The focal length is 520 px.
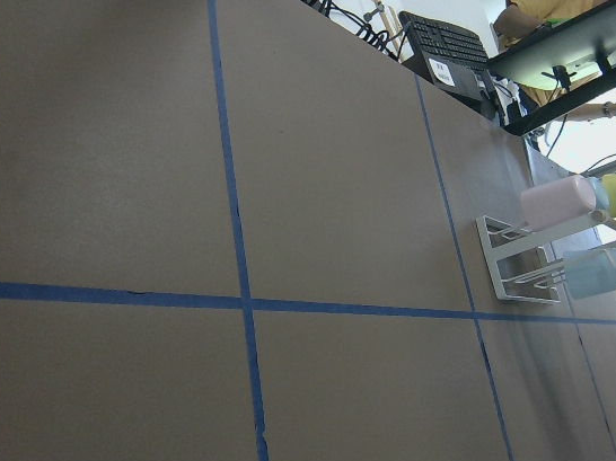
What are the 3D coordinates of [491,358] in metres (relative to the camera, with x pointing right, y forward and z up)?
(0.247, 0.698, -0.174)

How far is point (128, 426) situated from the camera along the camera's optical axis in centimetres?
33.1

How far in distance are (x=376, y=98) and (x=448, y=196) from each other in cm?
18.4

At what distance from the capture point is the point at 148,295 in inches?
14.68

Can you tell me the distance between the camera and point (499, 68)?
105.1 cm

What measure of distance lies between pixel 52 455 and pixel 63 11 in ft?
1.038

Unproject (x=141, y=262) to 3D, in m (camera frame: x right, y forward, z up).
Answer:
(-0.119, 0.379, -0.023)

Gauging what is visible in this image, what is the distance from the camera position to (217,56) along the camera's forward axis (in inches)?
20.23

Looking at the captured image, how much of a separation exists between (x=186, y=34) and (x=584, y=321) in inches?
36.30

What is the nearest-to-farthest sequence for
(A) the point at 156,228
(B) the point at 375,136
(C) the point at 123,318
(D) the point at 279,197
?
(C) the point at 123,318, (A) the point at 156,228, (D) the point at 279,197, (B) the point at 375,136

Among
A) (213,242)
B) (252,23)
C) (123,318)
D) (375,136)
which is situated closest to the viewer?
(123,318)

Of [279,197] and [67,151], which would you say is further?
[279,197]

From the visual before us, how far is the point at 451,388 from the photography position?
0.604 m

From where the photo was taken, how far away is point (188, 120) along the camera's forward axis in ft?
1.505

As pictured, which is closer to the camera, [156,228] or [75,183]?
[75,183]

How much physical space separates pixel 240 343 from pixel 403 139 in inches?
16.99

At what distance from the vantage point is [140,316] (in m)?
0.364

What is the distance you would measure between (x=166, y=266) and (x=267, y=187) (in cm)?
14.4

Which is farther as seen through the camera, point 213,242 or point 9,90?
point 213,242

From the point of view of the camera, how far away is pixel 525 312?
0.829m

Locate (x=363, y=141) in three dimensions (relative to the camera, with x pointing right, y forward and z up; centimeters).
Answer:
(7.0, 65.6, 11.2)

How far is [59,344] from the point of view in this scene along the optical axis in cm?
32.0

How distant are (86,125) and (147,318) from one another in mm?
147
